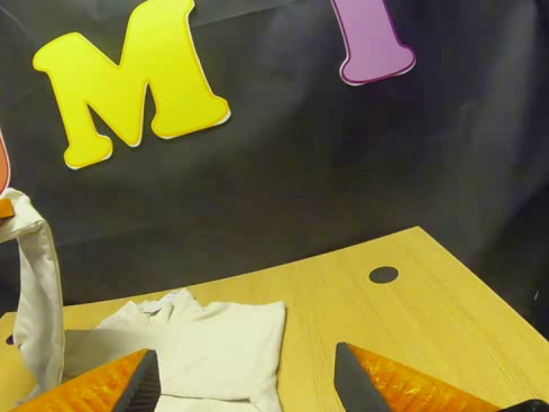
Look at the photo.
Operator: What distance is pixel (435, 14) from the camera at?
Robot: Pixel (435, 14) sits about 22.3 inches away.
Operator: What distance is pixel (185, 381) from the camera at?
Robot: Pixel (185, 381) sits about 17.1 inches away.
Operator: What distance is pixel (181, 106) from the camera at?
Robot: Pixel (181, 106) sits about 24.4 inches away.
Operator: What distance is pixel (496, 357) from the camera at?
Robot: Pixel (496, 357) sits about 13.7 inches away.
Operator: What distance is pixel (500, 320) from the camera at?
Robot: Pixel (500, 320) sits about 15.9 inches away.
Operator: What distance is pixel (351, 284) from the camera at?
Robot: Pixel (351, 284) sits about 24.1 inches away.
